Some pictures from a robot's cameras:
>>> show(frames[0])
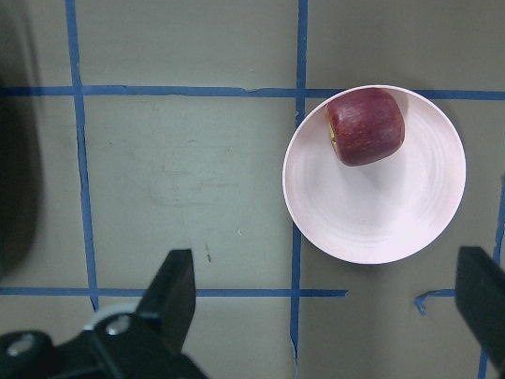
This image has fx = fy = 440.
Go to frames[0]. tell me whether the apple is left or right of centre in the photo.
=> Right
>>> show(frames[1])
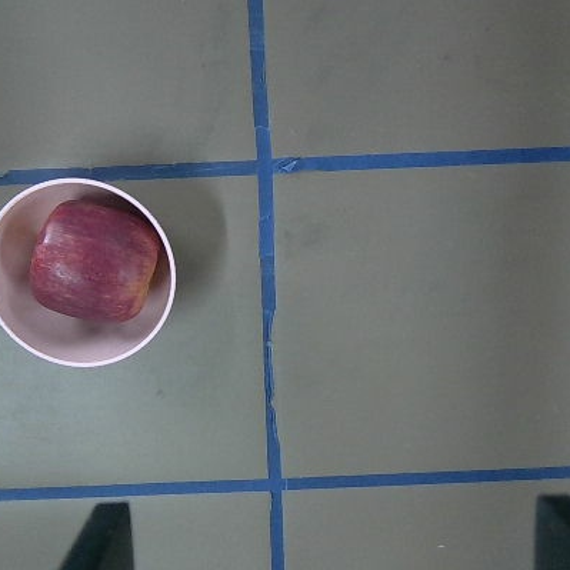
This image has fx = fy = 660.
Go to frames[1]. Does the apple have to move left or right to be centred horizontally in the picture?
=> Right
